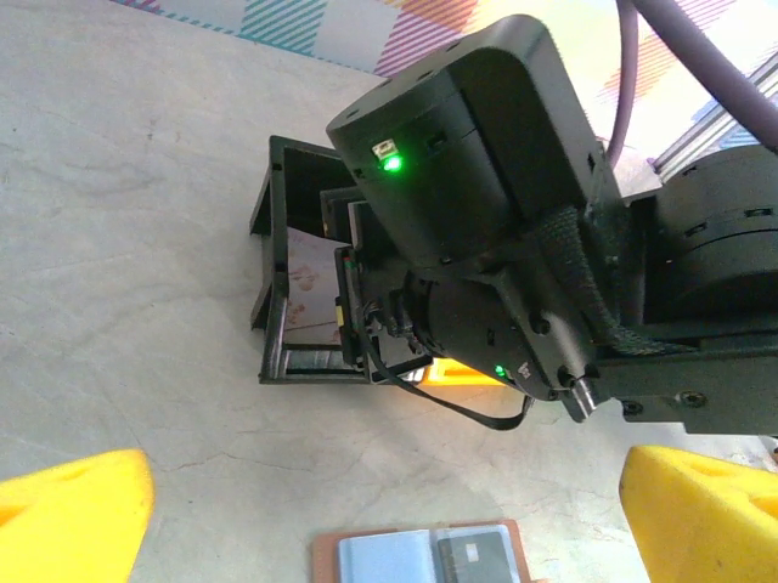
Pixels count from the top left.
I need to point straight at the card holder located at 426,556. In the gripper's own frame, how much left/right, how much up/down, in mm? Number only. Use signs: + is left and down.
-28, 217
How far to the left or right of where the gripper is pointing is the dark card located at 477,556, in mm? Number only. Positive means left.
-65
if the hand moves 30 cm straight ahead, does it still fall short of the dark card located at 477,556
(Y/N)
N
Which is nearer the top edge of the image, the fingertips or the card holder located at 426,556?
the fingertips
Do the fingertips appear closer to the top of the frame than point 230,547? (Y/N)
Y
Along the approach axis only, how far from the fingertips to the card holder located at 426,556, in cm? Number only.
13.4
